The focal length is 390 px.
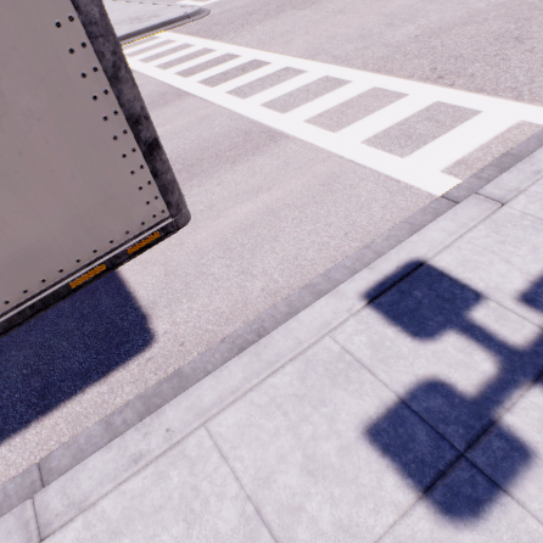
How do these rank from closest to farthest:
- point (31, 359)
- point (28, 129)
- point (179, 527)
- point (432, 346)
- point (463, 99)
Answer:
point (28, 129)
point (179, 527)
point (432, 346)
point (31, 359)
point (463, 99)

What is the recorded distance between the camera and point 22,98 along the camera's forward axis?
1.83 meters

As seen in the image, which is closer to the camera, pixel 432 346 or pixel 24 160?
pixel 24 160

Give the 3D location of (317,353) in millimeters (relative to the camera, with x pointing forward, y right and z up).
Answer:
(3279, 365, -675)

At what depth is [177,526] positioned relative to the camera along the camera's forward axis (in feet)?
8.19

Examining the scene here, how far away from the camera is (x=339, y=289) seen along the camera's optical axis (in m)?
3.72

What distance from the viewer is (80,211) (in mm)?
2298

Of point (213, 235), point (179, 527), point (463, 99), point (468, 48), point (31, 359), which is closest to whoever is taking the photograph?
point (179, 527)

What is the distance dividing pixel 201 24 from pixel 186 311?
14773 mm

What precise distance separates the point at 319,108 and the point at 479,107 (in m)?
2.65

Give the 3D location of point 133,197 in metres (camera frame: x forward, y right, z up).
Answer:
(2.46, -0.91, 0.48)

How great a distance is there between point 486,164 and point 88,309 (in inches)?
212

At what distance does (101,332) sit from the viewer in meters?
4.09

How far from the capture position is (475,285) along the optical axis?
11.8 ft

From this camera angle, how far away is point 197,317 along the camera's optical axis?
161 inches

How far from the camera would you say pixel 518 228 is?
403 cm

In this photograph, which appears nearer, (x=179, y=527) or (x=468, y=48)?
(x=179, y=527)

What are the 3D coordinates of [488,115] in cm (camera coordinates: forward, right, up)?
(630, 338, 247)

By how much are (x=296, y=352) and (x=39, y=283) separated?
6.54ft

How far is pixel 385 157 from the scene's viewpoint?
19.1 ft

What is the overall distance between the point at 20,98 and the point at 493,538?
3438 millimetres

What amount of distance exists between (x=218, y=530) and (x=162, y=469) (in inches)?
22.5

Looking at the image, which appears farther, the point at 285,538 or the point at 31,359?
the point at 31,359
